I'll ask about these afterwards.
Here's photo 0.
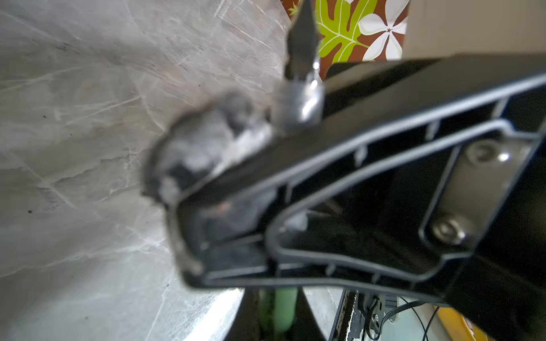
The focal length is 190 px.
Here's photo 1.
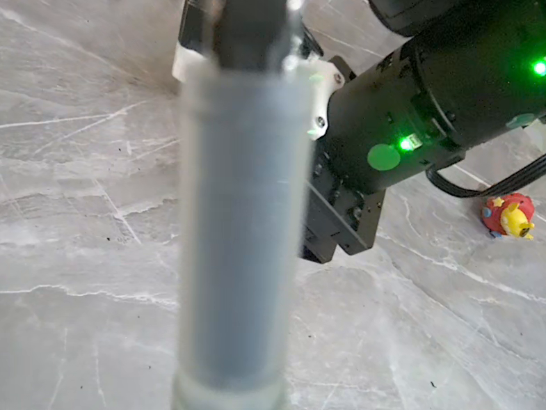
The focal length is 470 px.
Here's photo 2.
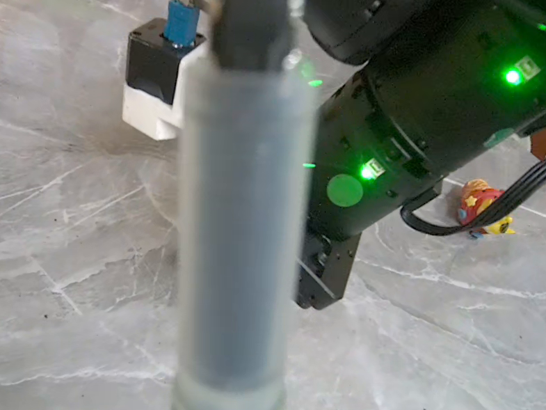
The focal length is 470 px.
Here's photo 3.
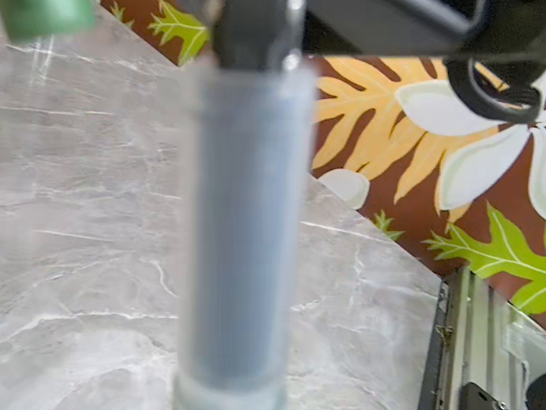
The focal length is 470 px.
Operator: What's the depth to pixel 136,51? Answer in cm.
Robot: 62
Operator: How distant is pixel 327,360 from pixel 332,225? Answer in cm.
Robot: 19
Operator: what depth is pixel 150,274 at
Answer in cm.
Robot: 39
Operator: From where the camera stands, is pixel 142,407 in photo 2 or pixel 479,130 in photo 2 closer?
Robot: pixel 479,130 in photo 2
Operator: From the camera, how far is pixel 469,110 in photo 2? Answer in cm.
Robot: 18
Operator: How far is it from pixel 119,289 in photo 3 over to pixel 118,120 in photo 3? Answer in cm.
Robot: 22
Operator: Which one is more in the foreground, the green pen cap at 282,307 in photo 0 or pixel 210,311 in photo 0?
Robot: green pen cap at 282,307 in photo 0
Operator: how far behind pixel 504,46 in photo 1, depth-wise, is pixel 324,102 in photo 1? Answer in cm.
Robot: 6
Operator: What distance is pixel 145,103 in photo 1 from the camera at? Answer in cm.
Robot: 35
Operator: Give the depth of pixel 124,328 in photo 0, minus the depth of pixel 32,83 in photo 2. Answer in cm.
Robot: -23
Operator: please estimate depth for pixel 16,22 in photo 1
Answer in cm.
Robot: 33
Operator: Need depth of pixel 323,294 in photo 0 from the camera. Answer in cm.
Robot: 29
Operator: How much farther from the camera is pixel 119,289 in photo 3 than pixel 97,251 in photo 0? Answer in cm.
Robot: 22
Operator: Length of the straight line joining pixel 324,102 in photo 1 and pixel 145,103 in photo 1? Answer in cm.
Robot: 16
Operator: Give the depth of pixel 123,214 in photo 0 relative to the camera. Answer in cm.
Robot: 16
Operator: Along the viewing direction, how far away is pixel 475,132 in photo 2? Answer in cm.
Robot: 18
